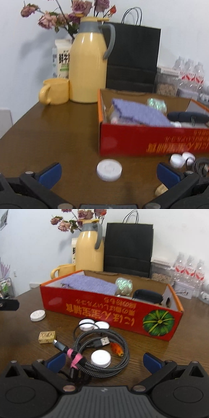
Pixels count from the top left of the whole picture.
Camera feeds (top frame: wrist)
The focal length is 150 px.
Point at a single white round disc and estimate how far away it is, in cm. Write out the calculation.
Location: (109, 169)
Opposite edges: (96, 167), (121, 172)
Apparent size = sqrt((121 - 96)^2 + (172 - 167)^2) = 25 px
True size ≈ 4.1 cm
Distance = focal length * true size / apparent size = 150 * 4.1 / 25 = 24.6 cm
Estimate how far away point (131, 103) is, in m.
0.357
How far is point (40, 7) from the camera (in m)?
0.534
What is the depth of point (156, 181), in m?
0.229
